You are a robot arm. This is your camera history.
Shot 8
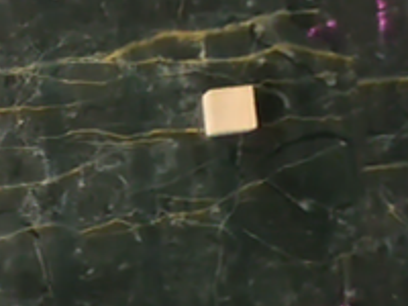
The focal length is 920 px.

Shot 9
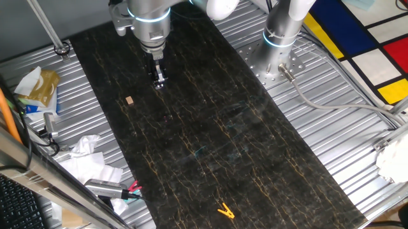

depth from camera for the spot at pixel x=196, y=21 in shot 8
Somewhere near 44.0 cm.
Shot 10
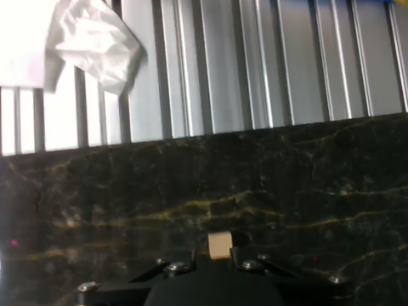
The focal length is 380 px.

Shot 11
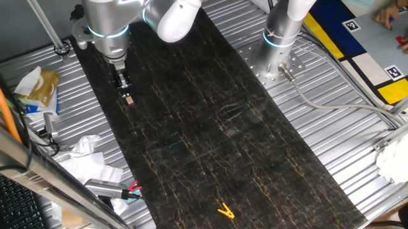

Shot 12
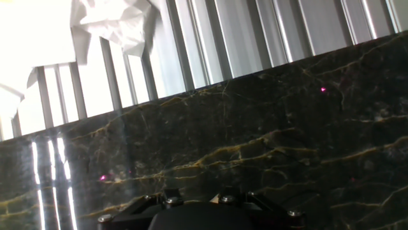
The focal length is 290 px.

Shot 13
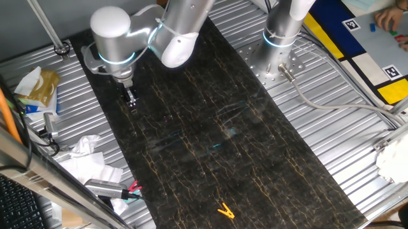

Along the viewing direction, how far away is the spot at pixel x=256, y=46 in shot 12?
Roughly 28.5 cm from the viewpoint.
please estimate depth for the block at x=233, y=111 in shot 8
Around 42.4 cm.
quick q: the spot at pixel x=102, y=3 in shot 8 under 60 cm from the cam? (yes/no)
Yes
